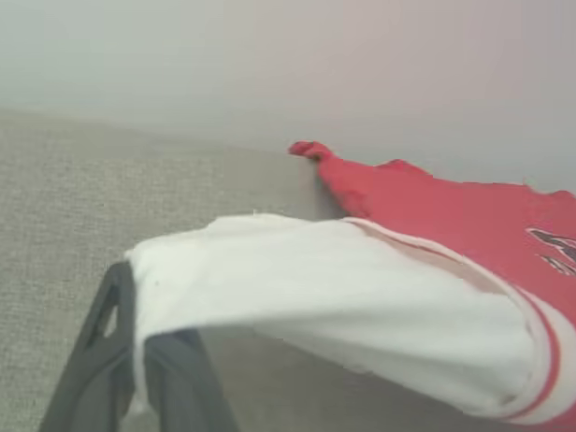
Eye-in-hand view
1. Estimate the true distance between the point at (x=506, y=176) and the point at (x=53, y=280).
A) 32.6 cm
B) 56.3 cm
B
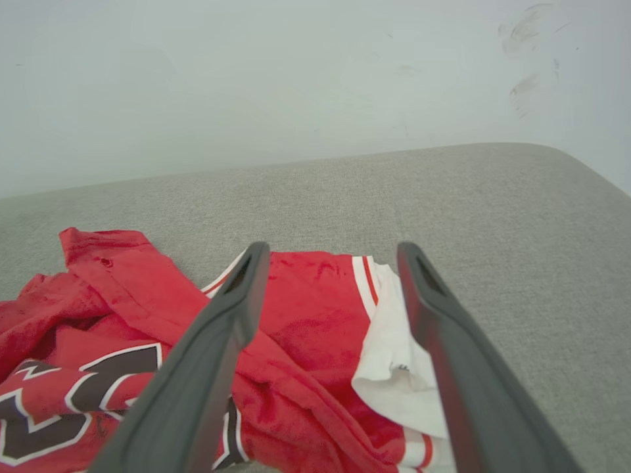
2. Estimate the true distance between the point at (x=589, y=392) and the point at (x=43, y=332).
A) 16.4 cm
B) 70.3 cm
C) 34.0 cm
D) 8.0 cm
C
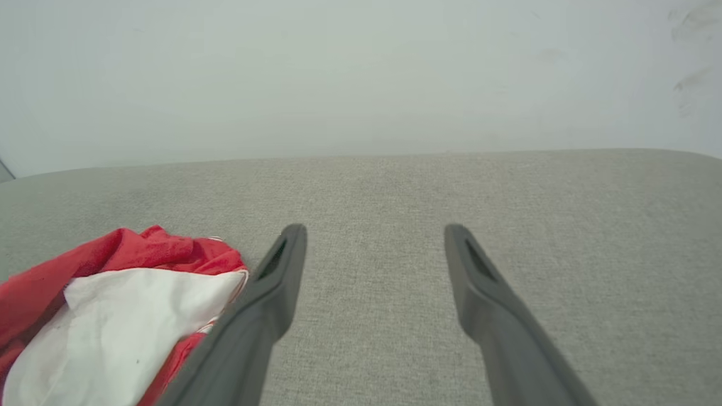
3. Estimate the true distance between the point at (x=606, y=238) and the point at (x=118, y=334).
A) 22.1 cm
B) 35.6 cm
B
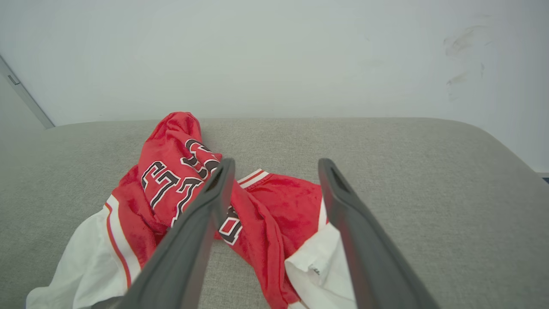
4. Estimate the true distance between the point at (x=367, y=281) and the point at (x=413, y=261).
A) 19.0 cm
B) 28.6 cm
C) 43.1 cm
A
